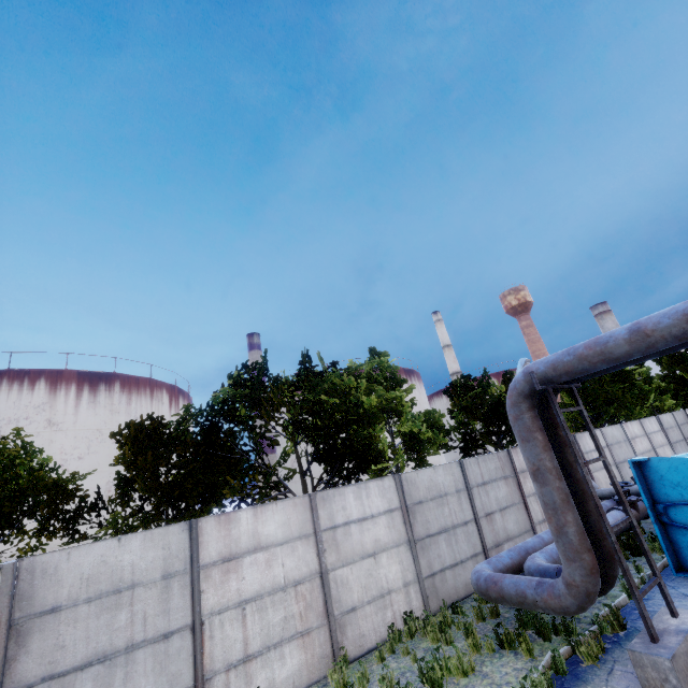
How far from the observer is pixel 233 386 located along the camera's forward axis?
13594 mm

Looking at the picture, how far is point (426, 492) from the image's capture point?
10.8m

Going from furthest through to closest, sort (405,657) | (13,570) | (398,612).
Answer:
(398,612) → (405,657) → (13,570)

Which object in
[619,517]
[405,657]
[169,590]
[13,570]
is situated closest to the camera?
[13,570]

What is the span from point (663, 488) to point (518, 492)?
4.88m

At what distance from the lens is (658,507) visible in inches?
353

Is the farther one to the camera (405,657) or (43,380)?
(43,380)

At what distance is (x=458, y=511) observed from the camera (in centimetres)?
1123

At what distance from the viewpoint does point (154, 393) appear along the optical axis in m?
70.4

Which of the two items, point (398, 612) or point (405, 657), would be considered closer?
point (405, 657)

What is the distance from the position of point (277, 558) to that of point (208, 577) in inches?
61.1

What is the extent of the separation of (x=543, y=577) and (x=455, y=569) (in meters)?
3.46

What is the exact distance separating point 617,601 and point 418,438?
10.6m

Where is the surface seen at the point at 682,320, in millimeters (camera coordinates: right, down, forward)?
(5052, -345, 5141)

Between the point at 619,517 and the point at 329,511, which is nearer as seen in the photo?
the point at 329,511

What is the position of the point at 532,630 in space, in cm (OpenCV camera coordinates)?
(421, 640, 768)

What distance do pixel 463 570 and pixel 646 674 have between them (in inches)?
223

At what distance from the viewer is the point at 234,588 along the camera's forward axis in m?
7.39

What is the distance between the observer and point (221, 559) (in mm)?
7488

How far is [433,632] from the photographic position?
8.08 metres

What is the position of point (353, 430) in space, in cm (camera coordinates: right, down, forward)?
(34, 326, 1295)

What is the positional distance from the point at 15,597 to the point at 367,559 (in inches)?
281

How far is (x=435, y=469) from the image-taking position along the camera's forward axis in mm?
11398
